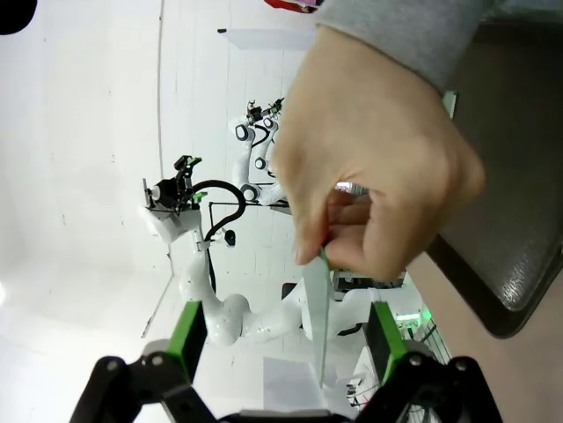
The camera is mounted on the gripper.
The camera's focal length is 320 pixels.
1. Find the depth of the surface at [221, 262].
376.8 cm.
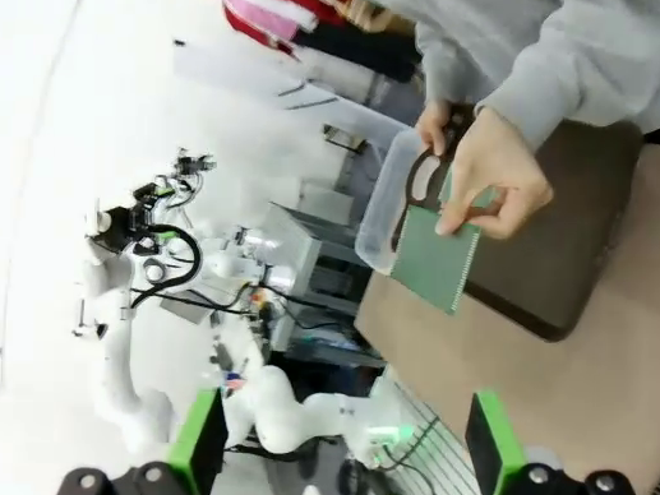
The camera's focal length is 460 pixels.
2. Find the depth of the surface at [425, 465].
101.6 cm.
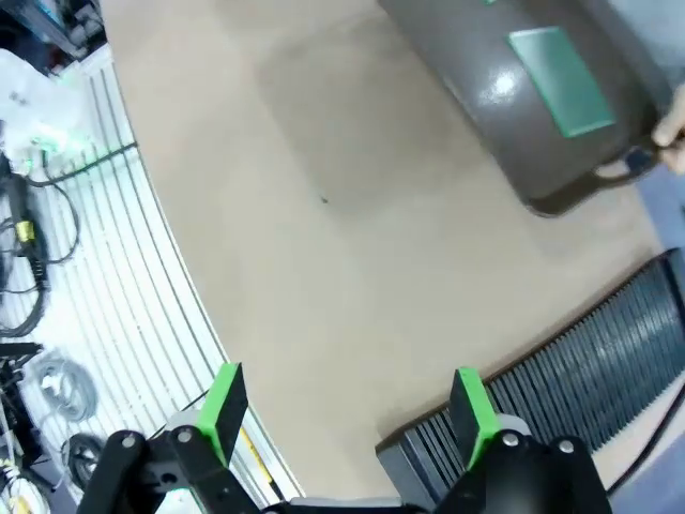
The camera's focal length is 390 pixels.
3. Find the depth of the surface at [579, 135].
28.9 cm.
